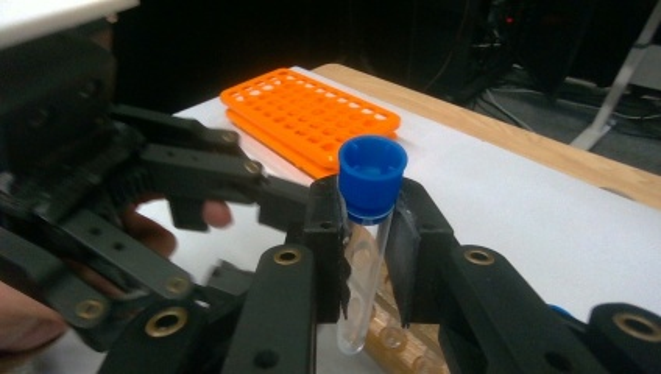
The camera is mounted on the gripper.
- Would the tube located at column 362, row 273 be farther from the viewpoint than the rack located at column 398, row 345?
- No.
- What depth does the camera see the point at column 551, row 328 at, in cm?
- Looks like 5.1cm.
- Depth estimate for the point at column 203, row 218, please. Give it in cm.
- Its depth is about 16.3cm.
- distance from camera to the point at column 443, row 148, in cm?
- Around 43.5cm.
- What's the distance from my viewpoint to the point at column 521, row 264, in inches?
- About 11.8in from the camera.
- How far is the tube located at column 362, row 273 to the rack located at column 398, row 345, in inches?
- 6.8in or so.
